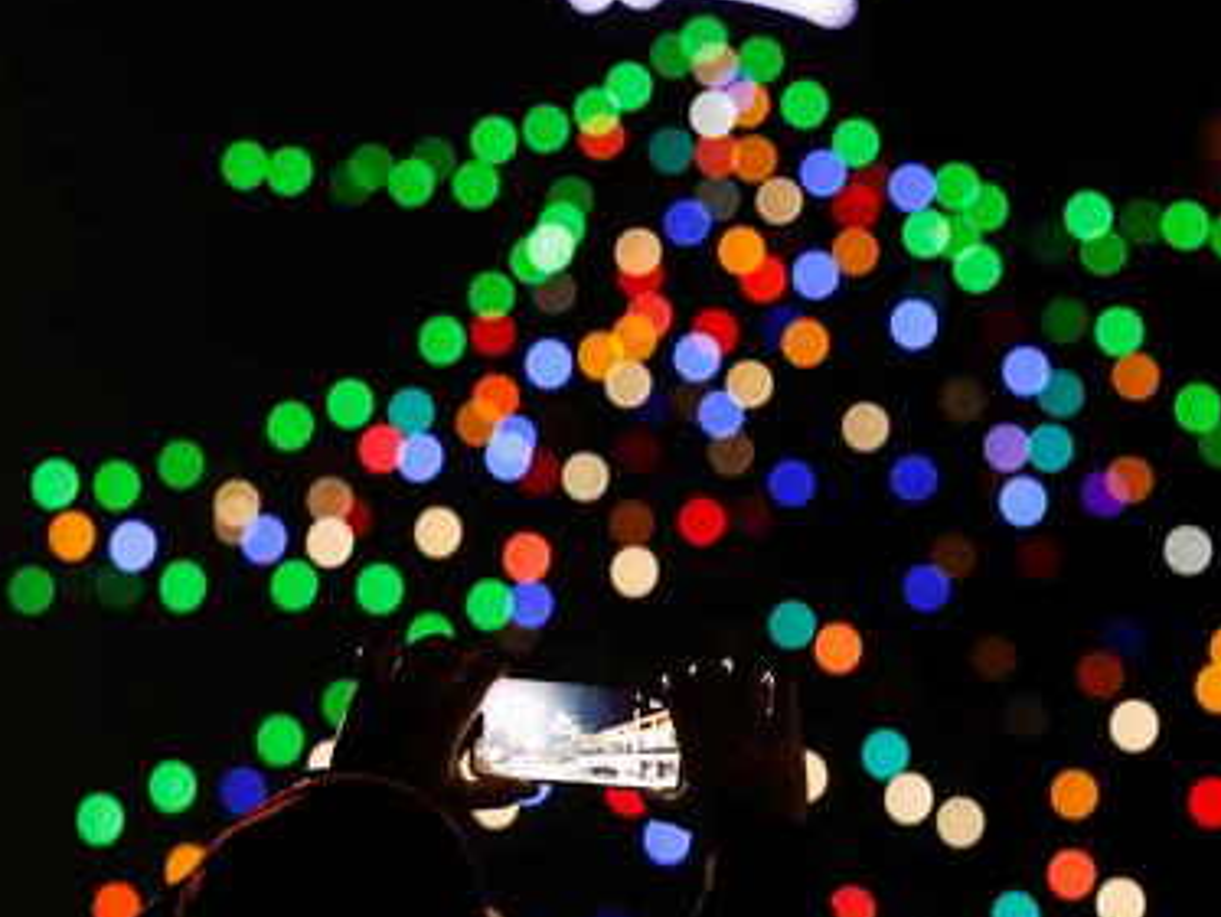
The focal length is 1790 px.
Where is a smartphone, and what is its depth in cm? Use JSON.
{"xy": [576, 735], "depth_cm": 114.2}
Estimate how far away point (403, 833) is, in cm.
74.8
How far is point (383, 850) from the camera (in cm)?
74.3
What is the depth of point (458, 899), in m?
0.750
